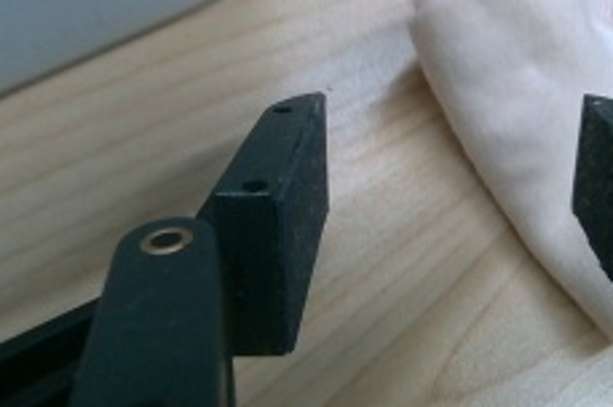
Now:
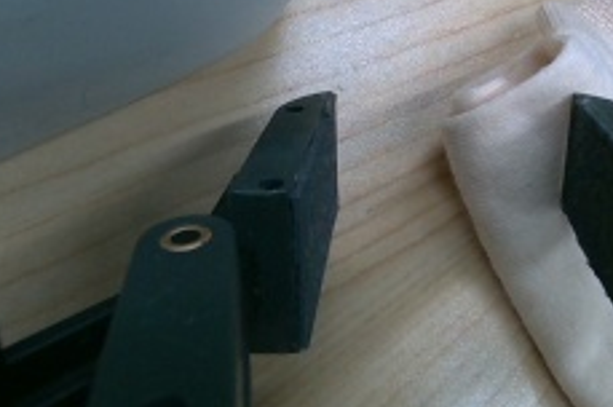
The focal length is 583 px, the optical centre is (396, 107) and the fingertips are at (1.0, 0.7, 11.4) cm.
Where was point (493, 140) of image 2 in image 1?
[455, 29]
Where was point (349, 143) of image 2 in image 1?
[332, 65]
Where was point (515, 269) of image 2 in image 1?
[501, 176]
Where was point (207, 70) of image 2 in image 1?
[206, 10]
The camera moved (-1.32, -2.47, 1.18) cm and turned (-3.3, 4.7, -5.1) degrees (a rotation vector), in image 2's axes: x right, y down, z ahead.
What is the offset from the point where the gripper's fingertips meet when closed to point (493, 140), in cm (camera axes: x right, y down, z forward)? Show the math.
Same point in image 1: (455, 29)
Lens distortion: small
With the camera's turn undone = (455, 29) rotated by (3.3, -4.7, 5.1) degrees = (416, -1)
Parallax in y = -1 − 140 = -141 px
Pixels from centre = -1 − 107 = -108 px
Depth = (focal length × move down − pixels from centre × move ahead) / parallax = (583 × (-2.47) − (-108) × 1.18) / (-141) = (-1440.01 − (-127.44)) / (-141) = -1312.57 / (-141) = 9.3 cm
Right of the camera = (x − centre x) × depth / focal length = (493 − 396) × 9.3 / 583 = 1.5 cm
Down from the camera = (y − centre y) × depth / focal length = (140 − 107) × 9.3 / 583 = 0.5 cm
From the fingertips = (right, down, depth) − fingertips = (1.5, 0.5, 9.3) − (1.0, 0.7, 11.4) = (0.5, -0.2, -2.1) cm
Between the fingers? yes
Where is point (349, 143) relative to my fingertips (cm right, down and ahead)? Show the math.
Same point in image 1: (332, 65)
Lens distortion: small
With the camera's turn undone = (332, 65) rotated by (3.3, -4.7, 5.1) degrees = (288, 23)
Parallax in y = 23 − 143 = -120 px
Pixels from centre = 23 − 107 = -84 px
Depth = (focal length × move down − pixels from centre × move ahead) / parallax = (583 × (-2.47) − (-84) × 1.18) / (-120) = (-1440.01 − (-99.12)) / (-120) = -1340.89 / (-120) = 11.2 cm
Right of the camera = (x − centre x) × depth / focal length = (349 − 396) × 11.2 / 583 = -0.9 cm
Down from the camera = (y − centre y) × depth / focal length = (143 − 107) × 11.2 / 583 = 0.7 cm
From the fingertips = (right, down, depth) − fingertips = (-0.9, 0.7, 11.2) − (1.0, 0.7, 11.4) = (-1.9, 0.0, -0.2) cm
Between the fingers? yes
